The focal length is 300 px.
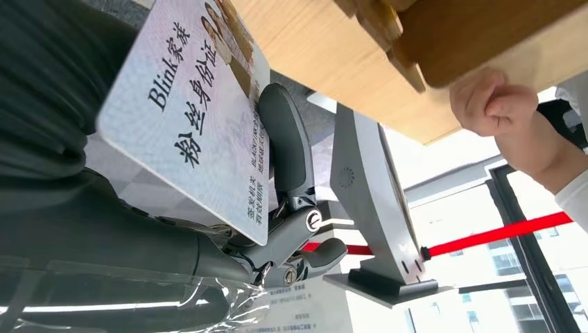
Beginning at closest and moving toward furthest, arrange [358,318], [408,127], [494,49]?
[494,49] < [408,127] < [358,318]

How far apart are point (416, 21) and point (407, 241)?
117.3cm

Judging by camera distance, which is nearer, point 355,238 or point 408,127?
point 408,127

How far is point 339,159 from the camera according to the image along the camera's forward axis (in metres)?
1.312

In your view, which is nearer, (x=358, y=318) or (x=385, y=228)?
(x=385, y=228)

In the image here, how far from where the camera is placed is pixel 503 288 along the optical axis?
283.9 cm

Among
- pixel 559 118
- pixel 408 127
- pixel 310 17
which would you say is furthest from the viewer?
pixel 559 118

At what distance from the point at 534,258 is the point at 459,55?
327.9cm

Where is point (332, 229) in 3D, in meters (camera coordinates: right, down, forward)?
(0.389, 0.586, 2.942)

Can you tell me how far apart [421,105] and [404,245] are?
881 mm

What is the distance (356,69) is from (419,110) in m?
0.155

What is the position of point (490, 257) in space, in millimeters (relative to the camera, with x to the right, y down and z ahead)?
(1968, 863, 2945)

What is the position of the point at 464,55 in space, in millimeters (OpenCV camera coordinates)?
(82, -55, 142)

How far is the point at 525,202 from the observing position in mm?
2804

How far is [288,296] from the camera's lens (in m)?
3.205

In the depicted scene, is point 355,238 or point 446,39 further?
point 355,238

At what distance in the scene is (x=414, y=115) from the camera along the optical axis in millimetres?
438

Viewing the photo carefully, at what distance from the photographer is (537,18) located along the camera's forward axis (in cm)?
12.1

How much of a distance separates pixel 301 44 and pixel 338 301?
2.856m

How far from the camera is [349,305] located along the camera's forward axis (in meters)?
2.703

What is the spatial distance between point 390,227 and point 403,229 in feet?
0.369

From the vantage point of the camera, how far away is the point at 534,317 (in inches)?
104.68

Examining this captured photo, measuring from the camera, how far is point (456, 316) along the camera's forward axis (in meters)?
3.116
